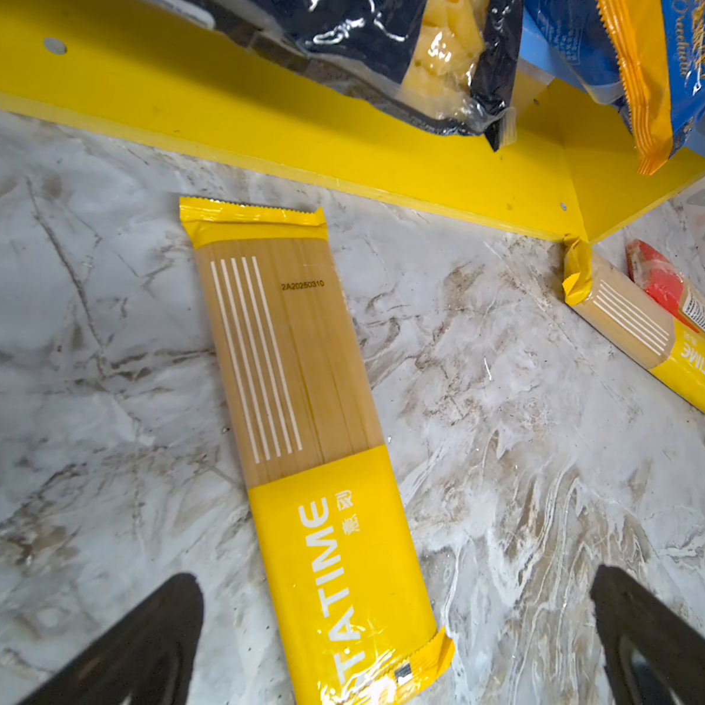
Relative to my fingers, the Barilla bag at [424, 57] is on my right.
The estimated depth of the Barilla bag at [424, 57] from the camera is 150 mm.
